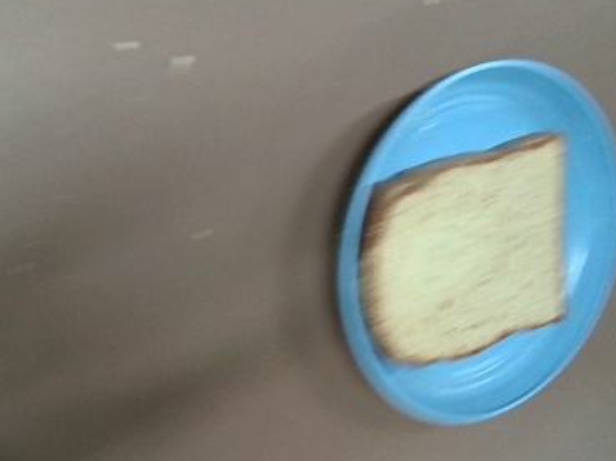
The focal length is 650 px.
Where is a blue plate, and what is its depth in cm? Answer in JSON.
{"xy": [498, 101], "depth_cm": 35.2}
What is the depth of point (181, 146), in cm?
29.5
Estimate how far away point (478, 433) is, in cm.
41.8
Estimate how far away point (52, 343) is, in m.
0.287
